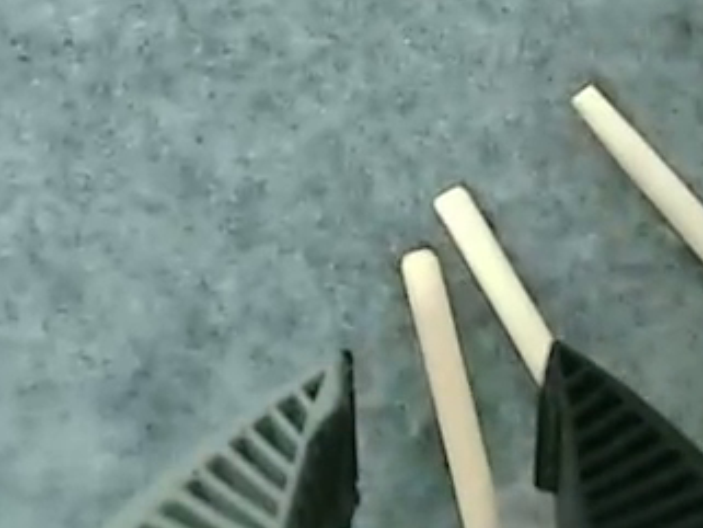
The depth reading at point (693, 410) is 16 cm.
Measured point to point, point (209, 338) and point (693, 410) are 8 cm apart.
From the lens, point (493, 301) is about 15 cm away.
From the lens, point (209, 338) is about 15 cm away.
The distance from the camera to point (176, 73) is 16 cm.
